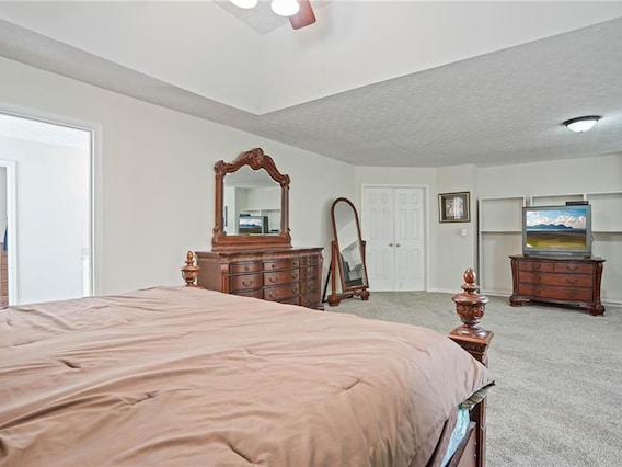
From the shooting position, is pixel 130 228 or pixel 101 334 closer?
pixel 101 334

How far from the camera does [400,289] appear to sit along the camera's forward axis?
6.78m

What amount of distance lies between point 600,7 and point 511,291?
5.18m

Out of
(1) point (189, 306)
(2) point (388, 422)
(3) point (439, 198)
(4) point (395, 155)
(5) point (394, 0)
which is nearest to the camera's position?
(2) point (388, 422)

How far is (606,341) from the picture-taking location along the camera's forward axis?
3677 mm

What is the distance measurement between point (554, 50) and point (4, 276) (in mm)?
7246

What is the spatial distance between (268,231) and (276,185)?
64cm

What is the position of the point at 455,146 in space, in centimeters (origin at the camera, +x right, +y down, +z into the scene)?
(206, -125, 506)

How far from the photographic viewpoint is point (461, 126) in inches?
163

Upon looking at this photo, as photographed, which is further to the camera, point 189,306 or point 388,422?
point 189,306

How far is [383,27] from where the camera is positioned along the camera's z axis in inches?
109

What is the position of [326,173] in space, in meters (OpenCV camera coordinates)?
(0.27, -1.00, 5.91)

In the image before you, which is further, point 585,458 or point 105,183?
point 105,183

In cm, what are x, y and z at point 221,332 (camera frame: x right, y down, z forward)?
(-32, 36, 129)

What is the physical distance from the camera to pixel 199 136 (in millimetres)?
3820

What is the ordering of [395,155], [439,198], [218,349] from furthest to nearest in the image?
[439,198] → [395,155] → [218,349]

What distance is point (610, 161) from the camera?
18.0ft

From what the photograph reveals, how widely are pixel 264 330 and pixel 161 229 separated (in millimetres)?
2530

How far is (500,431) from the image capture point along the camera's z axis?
6.70 feet

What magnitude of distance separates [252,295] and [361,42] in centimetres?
266

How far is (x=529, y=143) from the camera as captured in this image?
4832 mm

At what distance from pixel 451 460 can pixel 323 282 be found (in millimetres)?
4701

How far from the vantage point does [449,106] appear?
3494 millimetres
